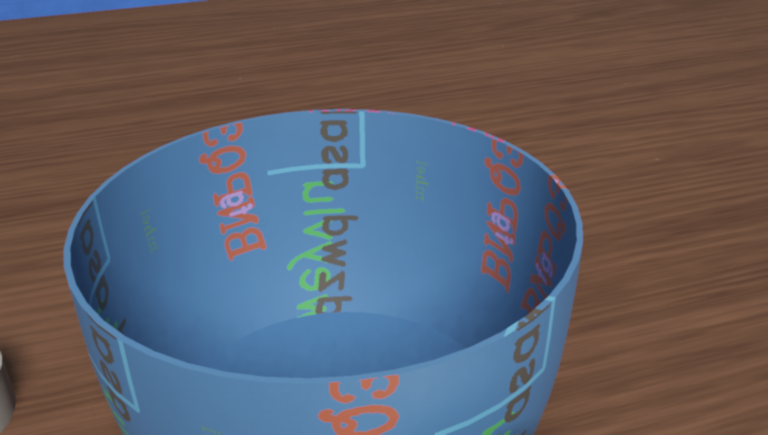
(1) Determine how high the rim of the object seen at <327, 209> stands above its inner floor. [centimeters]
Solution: Around 8.3 cm
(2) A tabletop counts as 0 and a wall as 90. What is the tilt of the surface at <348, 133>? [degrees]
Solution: Around 90 deg
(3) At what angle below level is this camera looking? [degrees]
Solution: Around 31 deg
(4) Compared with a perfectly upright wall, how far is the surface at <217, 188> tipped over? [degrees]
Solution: Around 2 deg
